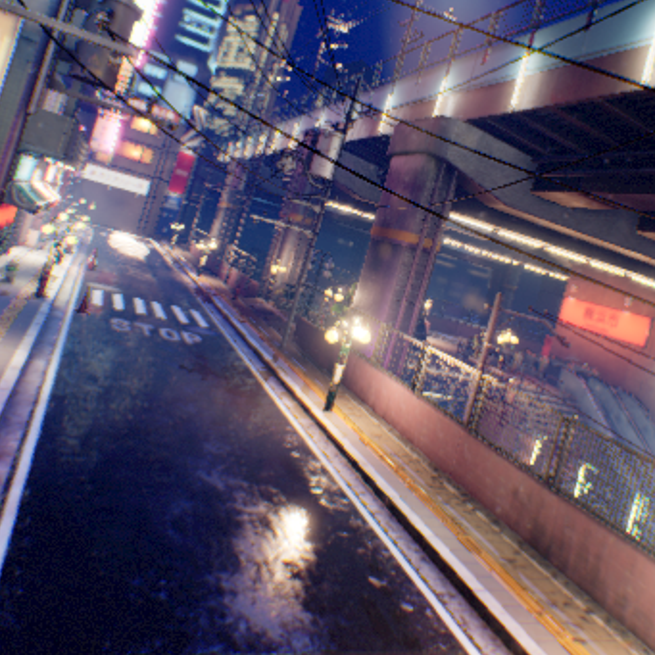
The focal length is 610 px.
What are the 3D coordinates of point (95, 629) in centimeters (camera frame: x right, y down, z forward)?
(-215, 278, 669)

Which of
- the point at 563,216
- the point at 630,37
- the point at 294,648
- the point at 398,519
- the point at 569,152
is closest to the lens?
the point at 294,648

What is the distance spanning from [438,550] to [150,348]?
11047 mm

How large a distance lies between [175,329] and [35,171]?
7248 mm

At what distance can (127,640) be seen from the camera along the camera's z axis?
6.64 metres

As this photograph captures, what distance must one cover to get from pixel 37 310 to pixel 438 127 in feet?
44.0

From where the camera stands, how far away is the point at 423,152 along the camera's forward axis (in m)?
20.5

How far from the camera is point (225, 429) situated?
13176 millimetres

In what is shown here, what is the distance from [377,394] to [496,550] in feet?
22.7

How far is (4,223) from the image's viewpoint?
63.9 feet

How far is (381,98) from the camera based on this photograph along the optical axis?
89.6 feet

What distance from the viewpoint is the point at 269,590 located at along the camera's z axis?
802 cm

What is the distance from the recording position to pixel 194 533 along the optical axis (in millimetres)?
8893

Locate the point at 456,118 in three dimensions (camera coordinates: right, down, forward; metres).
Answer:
(4.56, -7.43, 20.45)

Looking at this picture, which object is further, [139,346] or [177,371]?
[139,346]

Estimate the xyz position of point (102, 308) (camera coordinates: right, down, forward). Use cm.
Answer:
(-748, -87, 2190)

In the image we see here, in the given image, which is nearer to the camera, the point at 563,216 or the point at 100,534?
the point at 100,534

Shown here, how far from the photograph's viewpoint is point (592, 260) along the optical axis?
82.1 feet

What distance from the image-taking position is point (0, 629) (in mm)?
6405

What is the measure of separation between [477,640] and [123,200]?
60715 mm

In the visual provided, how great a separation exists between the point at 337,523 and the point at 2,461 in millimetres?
4853

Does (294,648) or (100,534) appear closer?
(294,648)

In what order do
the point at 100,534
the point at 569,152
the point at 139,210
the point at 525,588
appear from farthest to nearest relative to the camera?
the point at 139,210, the point at 569,152, the point at 525,588, the point at 100,534
